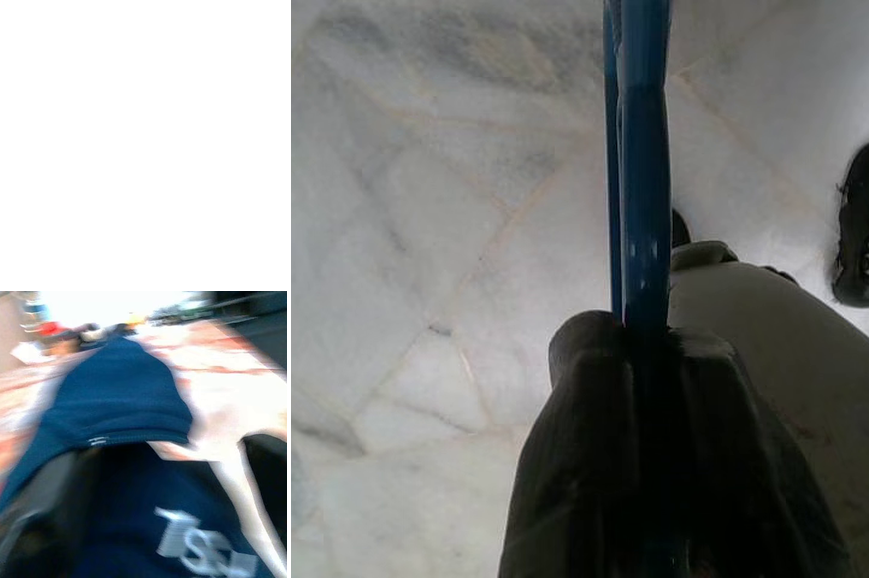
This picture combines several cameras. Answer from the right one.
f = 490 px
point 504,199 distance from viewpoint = 59.1 cm
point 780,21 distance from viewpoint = 50.8 cm
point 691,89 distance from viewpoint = 53.3 cm
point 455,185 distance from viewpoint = 59.6 cm
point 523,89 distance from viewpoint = 55.8 cm
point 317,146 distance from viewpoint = 61.0 cm
